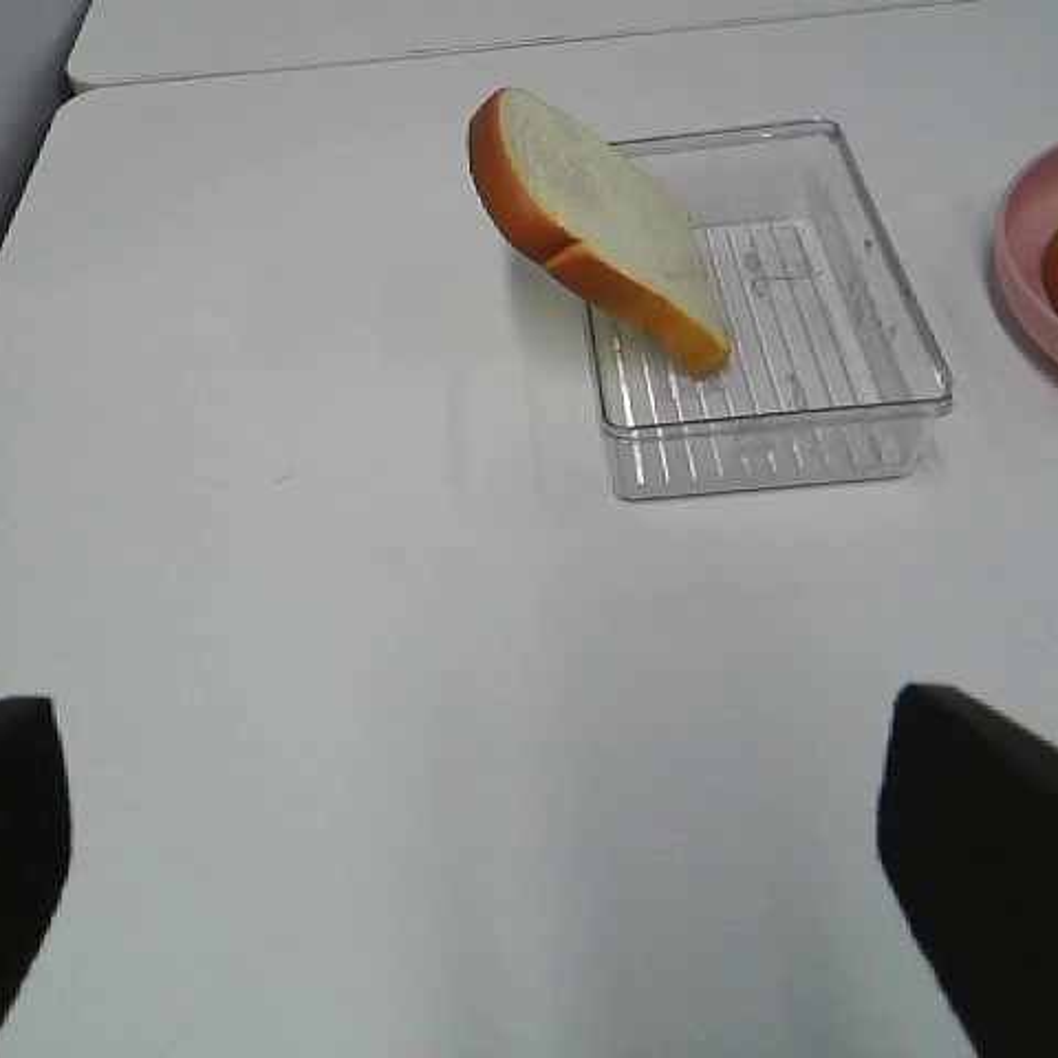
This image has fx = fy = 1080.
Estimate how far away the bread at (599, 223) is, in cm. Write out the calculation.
Physical size ≈ 13.9 cm
Endpoints: (470, 127), (724, 317)
Size in the image = √((724 − 470)² + (317 − 127)²) = 317 px
Distance from the camera = focal length × physical size ÷ size in the image = 1080 × 13.9 ÷ 317 = 47.4 cm
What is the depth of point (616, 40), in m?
0.674
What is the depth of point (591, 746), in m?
0.378
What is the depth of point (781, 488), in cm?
44.5
